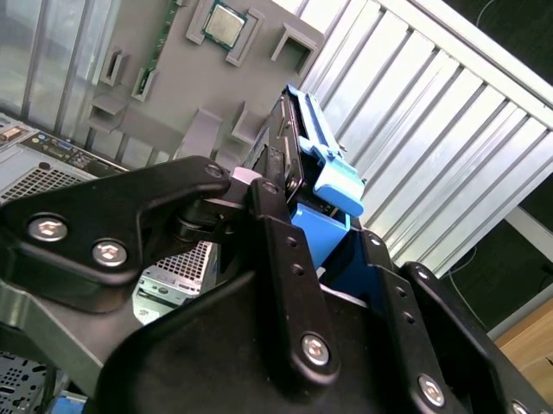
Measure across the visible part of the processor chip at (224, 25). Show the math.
True span ≈ 3.4 cm
Edges: (208, 18), (239, 33)
Apparent span = √((239 - 208)² + (33 - 18)²) = 34 px
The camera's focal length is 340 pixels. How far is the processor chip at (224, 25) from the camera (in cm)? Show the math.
Depth = focal length · true span / apparent span = 340 · 3.4 / 34 = 34.0 cm
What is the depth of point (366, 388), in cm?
6.9
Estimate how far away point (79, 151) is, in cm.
42.8
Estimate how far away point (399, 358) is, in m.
0.073
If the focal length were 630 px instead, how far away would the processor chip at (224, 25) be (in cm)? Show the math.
Depth = focal length · true span / apparent span = 630 · 3.4 / 34 = 63.0 cm
